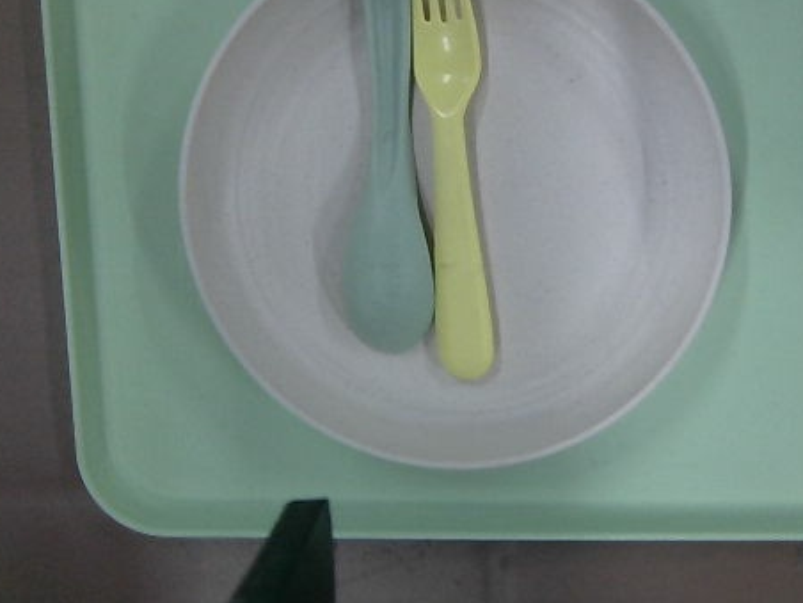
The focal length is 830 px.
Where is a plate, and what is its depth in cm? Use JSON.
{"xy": [597, 148], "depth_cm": 31.9}
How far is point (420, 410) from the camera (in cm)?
33.4
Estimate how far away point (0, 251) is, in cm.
33.1
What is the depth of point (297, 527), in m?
0.13
